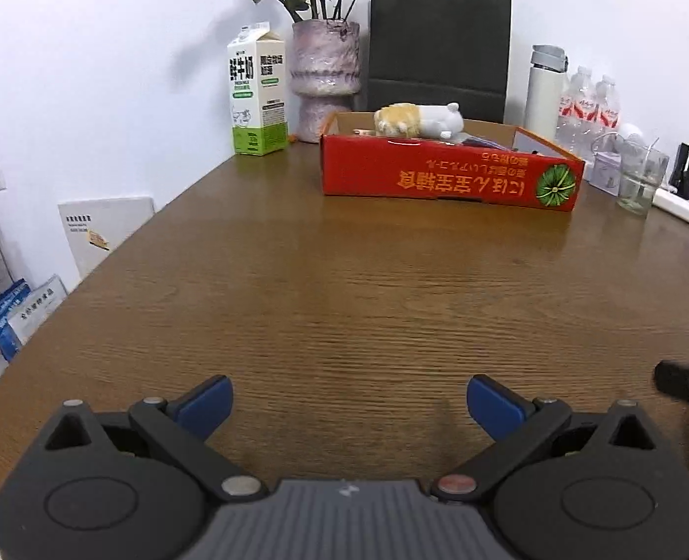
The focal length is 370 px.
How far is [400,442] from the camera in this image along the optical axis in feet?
0.520

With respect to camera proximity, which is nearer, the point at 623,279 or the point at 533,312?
the point at 533,312

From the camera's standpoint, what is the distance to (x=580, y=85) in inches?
23.05

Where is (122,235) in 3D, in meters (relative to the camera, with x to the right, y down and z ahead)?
(-0.662, -0.136, 0.954)

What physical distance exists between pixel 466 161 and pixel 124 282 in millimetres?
363

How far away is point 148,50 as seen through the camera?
66.8 cm

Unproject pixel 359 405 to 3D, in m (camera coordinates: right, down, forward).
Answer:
(0.007, 0.063, 0.177)

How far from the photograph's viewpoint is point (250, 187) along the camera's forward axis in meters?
0.448

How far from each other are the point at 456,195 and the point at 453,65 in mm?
321

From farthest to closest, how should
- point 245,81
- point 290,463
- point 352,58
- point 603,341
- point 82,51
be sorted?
point 82,51, point 352,58, point 245,81, point 603,341, point 290,463

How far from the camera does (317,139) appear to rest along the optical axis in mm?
653

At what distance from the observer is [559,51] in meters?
0.464

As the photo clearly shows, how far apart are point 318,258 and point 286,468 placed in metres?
0.182

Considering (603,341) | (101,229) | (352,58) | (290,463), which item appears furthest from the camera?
(101,229)

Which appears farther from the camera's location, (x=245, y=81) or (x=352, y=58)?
(x=352, y=58)

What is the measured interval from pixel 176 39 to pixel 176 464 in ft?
2.982

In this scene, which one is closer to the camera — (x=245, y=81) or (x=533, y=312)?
(x=533, y=312)

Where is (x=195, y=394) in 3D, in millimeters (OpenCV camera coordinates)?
(-50, 38, 112)

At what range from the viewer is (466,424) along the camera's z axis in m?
0.165

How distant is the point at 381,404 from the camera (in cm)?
17.8

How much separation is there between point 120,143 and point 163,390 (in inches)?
35.72

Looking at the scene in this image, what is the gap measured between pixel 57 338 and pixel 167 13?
80.6cm

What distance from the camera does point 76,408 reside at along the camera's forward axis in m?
0.075
